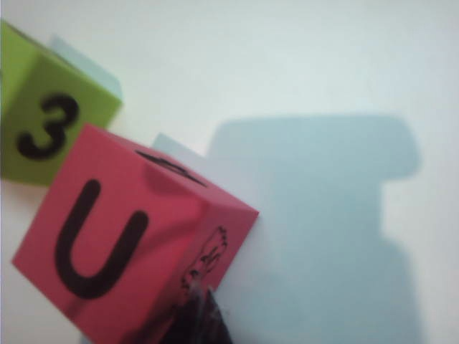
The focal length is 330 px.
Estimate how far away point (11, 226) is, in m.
0.17
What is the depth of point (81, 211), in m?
0.10
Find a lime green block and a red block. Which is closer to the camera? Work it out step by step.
Lime green block: pixel (50, 98), depth: about 12.8 cm
Red block: pixel (130, 225), depth: about 9.0 cm
Depths: 9.0 < 12.8
Closer to the camera: red block
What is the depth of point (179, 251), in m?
0.09
